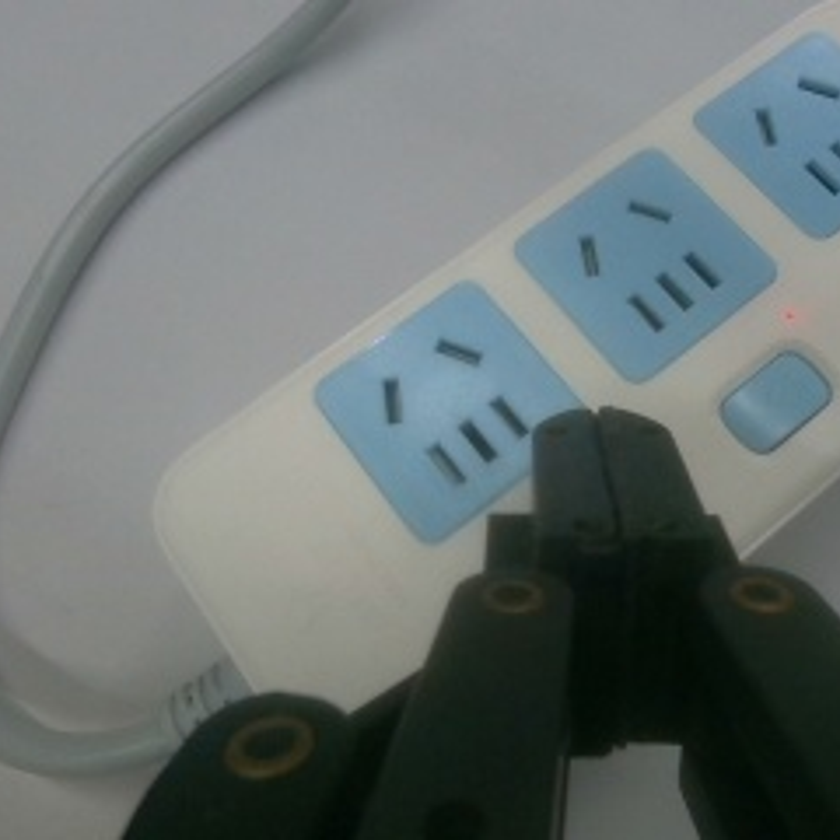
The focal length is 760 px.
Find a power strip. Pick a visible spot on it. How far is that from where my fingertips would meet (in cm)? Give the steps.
Where the fingertips would meet: at (586, 478), depth ≈ 11.2 cm
Power strip: at (628, 330), depth ≈ 12.7 cm
Forward = object depth - fingertip depth = 12.7 - 11.2 = 1.5 cm
Right of the fingertips ≈ 0.8 cm
Down from the fingertips ≈ -2.3 cm
Total distance = √(forward² + right² + down²) = √(1.5² + 0.8² + (-2.3)²) = 2.9 cm
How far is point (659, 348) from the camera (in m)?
0.126
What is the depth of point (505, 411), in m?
0.123
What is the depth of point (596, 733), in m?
0.081
